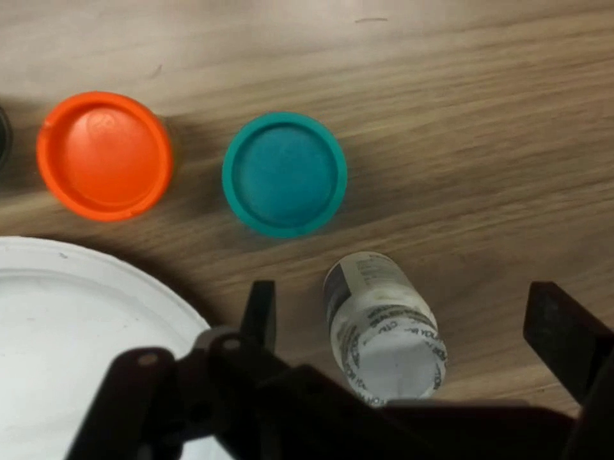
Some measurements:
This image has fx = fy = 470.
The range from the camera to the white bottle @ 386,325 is 7 in.
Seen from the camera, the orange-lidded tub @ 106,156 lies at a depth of 7 in.
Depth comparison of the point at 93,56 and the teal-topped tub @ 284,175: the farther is the point at 93,56.
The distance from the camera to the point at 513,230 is 10 in.
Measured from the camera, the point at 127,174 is 7 in away.
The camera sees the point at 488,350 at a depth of 11 in.
